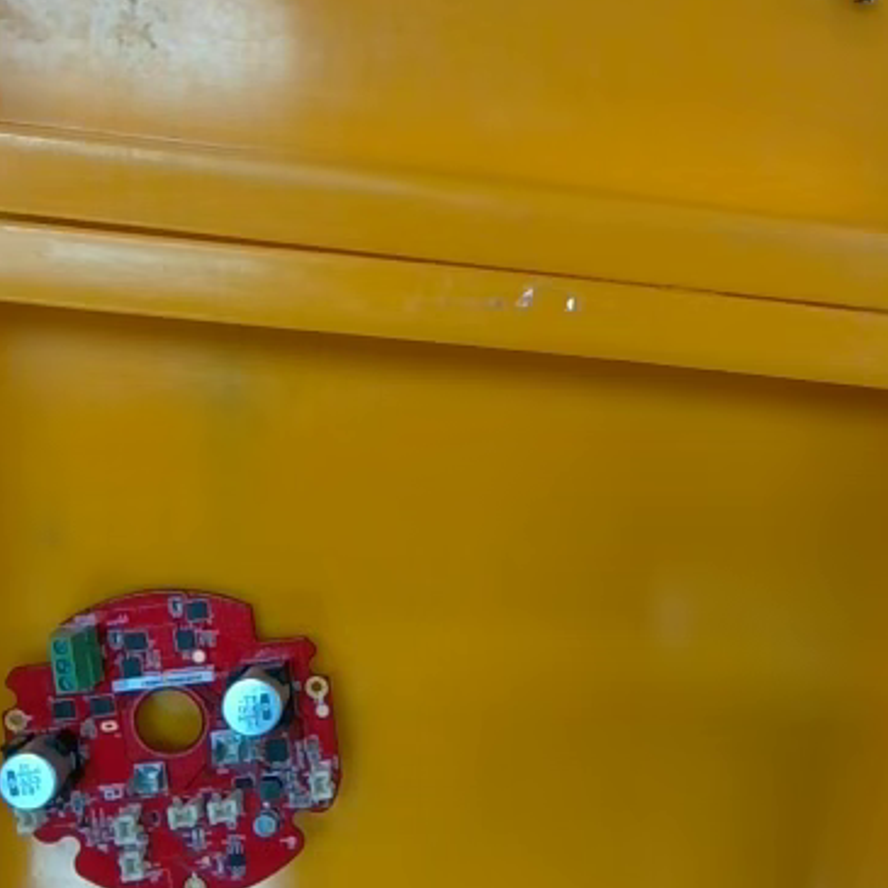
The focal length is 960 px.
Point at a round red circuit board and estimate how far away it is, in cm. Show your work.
Position in the image: (169, 745)
Edge pixels: (8, 754), (334, 736)
Size in the image = sqrt((334 - 8)^2 + (754 - 736)^2) = 326 px
Real size ≈ 8.5 cm
Distance from the camera = focal length * real size / size in the image = 960 * 8.5 / 326 = 25.0 cm
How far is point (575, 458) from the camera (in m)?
0.26
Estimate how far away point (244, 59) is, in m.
0.23
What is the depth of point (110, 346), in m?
0.25
